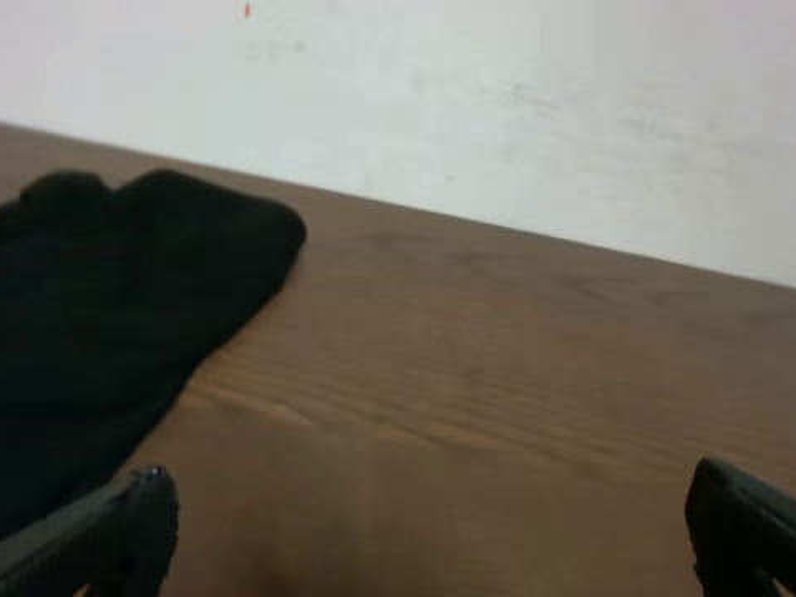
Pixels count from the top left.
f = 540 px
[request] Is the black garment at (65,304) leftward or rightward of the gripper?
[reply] Left.
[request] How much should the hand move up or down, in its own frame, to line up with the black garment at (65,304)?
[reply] 0.064 meters down.
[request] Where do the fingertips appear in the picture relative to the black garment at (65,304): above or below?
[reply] Below.
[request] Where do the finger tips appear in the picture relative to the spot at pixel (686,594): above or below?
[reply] Above.
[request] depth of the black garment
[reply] 0.304 meters.
